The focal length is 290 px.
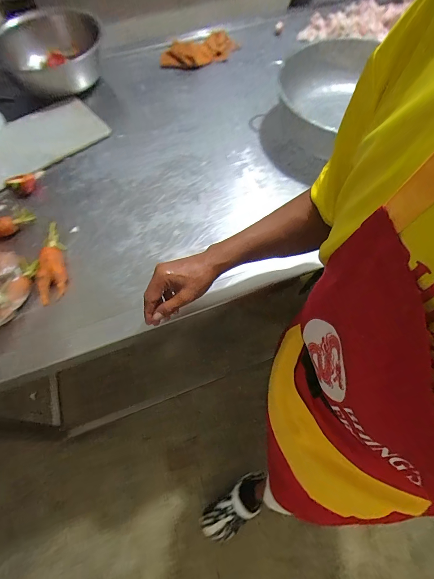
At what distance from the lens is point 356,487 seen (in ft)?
1.31

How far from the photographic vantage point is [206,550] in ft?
3.31

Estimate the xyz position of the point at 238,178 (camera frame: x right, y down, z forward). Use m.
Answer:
(0.052, -0.264, 0.699)

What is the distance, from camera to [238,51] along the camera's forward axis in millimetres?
936

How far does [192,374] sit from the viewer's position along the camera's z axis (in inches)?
42.65

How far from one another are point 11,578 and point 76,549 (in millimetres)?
181

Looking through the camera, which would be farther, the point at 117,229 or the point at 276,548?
the point at 276,548

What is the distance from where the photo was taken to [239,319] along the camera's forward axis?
1.10 meters

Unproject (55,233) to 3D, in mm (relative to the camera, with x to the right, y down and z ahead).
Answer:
(-334, -117, 610)

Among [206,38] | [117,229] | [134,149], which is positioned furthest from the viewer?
[206,38]

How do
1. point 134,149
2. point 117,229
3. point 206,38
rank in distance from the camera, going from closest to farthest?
point 117,229 < point 134,149 < point 206,38

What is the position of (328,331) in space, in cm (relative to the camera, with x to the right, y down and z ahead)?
(11.6, 4.4, 30.7)

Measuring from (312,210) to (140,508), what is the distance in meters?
1.14

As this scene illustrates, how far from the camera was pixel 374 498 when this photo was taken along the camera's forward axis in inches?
15.13

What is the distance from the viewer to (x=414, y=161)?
0.19 metres

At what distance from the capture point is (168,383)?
3.457 feet

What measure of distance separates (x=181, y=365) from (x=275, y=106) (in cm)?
86.3

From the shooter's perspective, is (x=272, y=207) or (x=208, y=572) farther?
(x=208, y=572)

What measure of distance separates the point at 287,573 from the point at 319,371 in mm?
1046

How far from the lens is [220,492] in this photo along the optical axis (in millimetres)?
1099

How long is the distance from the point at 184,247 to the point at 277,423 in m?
0.37

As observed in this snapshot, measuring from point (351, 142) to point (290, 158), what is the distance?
460 mm

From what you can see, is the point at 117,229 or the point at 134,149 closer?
the point at 117,229
